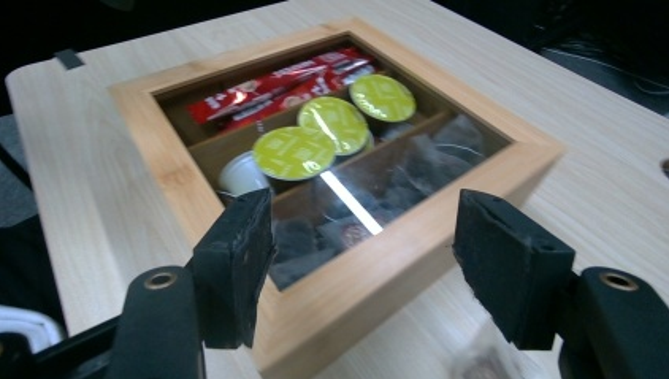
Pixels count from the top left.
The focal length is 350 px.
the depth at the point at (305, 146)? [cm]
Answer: 22.4cm
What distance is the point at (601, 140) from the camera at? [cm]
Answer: 37.1cm
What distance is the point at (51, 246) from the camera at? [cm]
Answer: 26.0cm
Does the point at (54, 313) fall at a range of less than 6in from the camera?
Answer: no
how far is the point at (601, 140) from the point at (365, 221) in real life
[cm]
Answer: 31.7cm
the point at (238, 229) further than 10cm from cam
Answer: no
